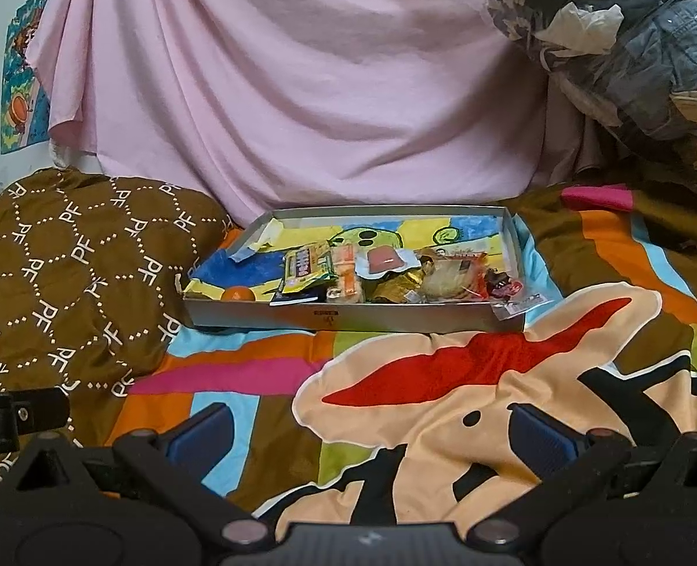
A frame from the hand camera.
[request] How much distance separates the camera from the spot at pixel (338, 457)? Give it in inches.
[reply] 11.9 inches
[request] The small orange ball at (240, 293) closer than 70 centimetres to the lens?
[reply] yes
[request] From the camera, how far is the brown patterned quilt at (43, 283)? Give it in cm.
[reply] 41.2 centimetres
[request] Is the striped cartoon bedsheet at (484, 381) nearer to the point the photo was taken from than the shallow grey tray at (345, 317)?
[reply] yes
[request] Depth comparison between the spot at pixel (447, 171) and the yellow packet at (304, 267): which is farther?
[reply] the spot at pixel (447, 171)
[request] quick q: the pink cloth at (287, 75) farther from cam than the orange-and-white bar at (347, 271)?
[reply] yes
